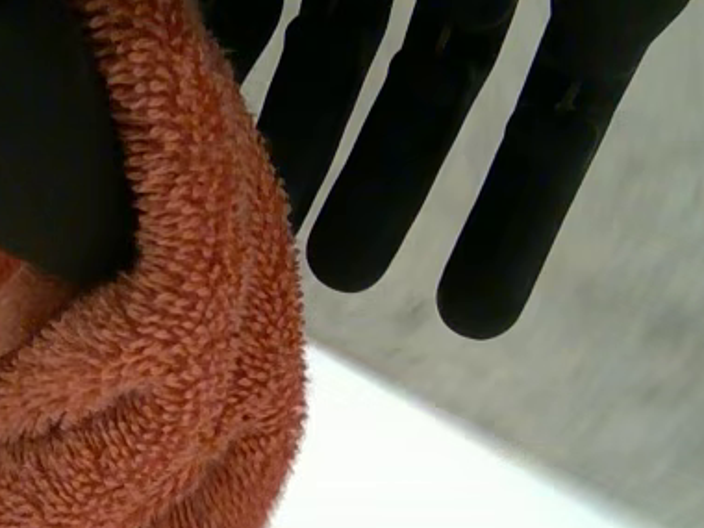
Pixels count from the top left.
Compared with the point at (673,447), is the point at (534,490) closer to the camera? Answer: Yes.
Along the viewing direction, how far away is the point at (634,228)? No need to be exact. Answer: It's roughly 628 millimeters from the lens.
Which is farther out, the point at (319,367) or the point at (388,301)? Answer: It would be the point at (388,301).
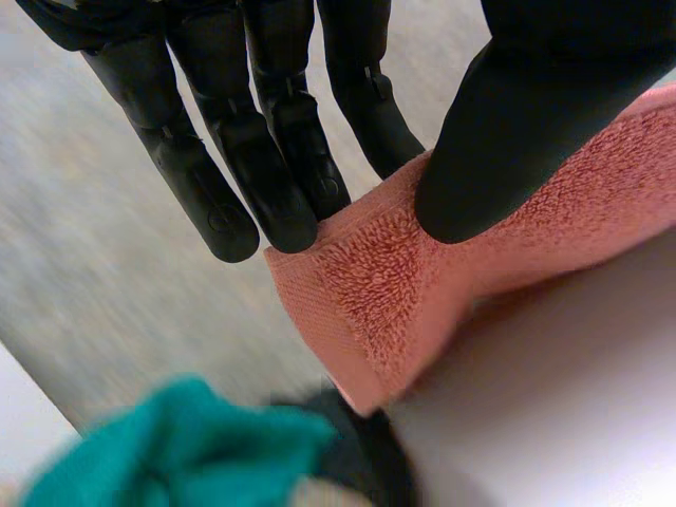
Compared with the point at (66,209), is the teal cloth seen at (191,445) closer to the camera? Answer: Yes.
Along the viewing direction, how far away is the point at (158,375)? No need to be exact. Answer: It's roughly 506 millimeters from the lens.
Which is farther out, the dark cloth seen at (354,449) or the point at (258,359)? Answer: It would be the point at (258,359).
